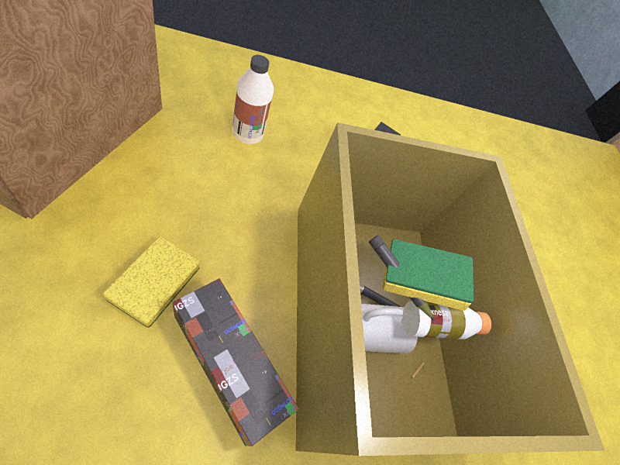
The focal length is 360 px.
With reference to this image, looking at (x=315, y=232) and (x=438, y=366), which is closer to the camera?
(x=315, y=232)

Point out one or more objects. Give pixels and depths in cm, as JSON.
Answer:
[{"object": "bottle", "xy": [253, 101], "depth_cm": 62.7}, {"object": "sponge", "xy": [152, 281], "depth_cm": 51.2}, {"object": "box", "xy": [234, 362], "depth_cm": 45.0}]

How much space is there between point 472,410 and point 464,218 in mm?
287

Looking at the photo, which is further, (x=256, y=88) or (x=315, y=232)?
(x=256, y=88)

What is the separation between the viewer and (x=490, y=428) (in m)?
0.485

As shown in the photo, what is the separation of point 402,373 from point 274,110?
22.42 inches

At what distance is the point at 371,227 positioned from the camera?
69.3 centimetres

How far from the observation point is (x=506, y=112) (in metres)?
2.206

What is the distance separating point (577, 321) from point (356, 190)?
1.745ft

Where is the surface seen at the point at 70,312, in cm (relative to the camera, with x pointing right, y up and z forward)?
(-32.1, -10.8, 48.9)

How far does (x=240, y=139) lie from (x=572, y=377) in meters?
0.622

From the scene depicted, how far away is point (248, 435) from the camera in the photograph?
1.364 ft

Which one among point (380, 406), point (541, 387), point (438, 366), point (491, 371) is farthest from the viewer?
point (438, 366)

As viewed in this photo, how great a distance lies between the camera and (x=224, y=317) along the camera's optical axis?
1.552ft

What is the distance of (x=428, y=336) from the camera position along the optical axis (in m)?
0.472

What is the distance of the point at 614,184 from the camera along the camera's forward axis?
995 millimetres

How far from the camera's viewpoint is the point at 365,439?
0.305 metres

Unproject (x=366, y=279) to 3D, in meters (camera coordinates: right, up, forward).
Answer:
(0.099, -0.082, 0.635)
